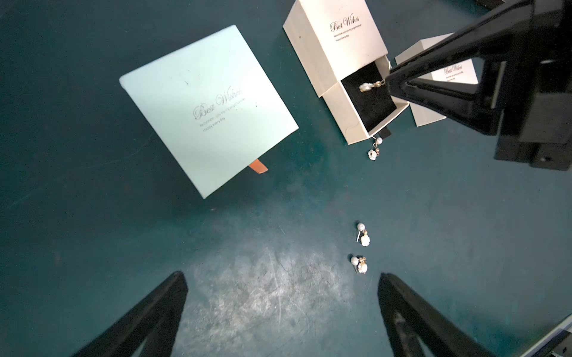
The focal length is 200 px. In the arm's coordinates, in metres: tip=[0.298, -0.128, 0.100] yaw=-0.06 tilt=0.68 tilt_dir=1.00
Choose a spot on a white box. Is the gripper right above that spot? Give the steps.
White box: at (330, 29)
Going straight down, the gripper lands at: (246, 246)
Offset right in the image: about 0.067 m
Offset up in the image: about 0.186 m
Image right, in the arm's axes = (cos(yaw), sin(yaw)) = (cos(-0.06), sin(-0.06)) = (0.998, -0.060)
Image up, in the arm's axes = (-sin(yaw), cos(yaw)) = (0.060, 0.998)
Move = offset right * image right + offset up * image up = 0.067 * (0.998, -0.060) + 0.186 * (0.060, 0.998) = (0.078, 0.182) m
Goal = tip + move = (0.298, -0.128) + (0.078, 0.182) = (0.376, 0.054) m
Length of the move = sqrt(0.078^2 + 0.182^2) = 0.198 m
Lined up (within 0.02 m)? 0.198 >= 0.02, so no
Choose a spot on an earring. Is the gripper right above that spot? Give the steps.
Earring: at (374, 153)
Going straight down, the gripper lands at: (246, 246)
Offset right in the image: about 0.147 m
Offset up in the image: about 0.089 m
Image right, in the arm's axes = (cos(yaw), sin(yaw)) = (cos(-0.06), sin(-0.06)) = (0.998, -0.060)
Image up, in the arm's axes = (-sin(yaw), cos(yaw)) = (0.060, 0.998)
Move = offset right * image right + offset up * image up = 0.147 * (0.998, -0.060) + 0.089 * (0.060, 0.998) = (0.152, 0.080) m
Goal = tip + move = (0.298, -0.128) + (0.152, 0.080) = (0.450, -0.048) m
Length of the move = sqrt(0.152^2 + 0.080^2) = 0.172 m
Lined up (within 0.02 m)? 0.172 >= 0.02, so no
